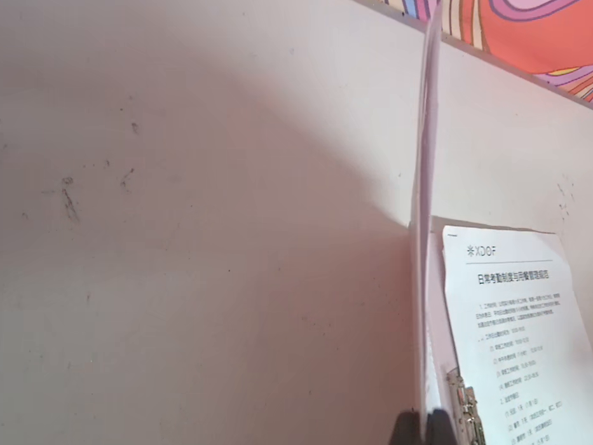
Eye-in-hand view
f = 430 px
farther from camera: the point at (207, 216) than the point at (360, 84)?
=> Nope
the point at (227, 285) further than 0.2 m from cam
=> Yep
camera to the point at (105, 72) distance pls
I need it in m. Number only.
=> 0.279
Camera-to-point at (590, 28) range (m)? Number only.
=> 0.490
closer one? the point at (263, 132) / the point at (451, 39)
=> point at (263, 132)
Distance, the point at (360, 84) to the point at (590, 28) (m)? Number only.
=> 0.385
